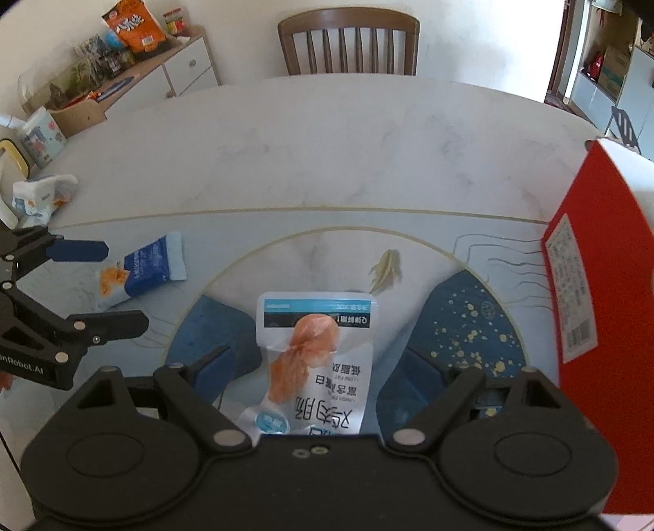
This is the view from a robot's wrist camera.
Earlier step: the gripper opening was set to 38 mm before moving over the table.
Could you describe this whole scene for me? A black gripper reaches over a pale marble-look table with a blue and gold pattern, where a food packet lies in front of it. A blue packet and another black gripper are on the left, and a red box with a white label stands on the right. Behind the table are a wooden chair and a low cabinet with snacks and jars on top.
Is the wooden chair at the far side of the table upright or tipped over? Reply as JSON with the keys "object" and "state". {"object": "wooden chair", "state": "upright"}
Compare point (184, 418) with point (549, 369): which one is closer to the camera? point (184, 418)
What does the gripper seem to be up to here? It seems to be getting ready to pick up the food packet lying in front of it on the table.
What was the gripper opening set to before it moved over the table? It was set to 38 mm.
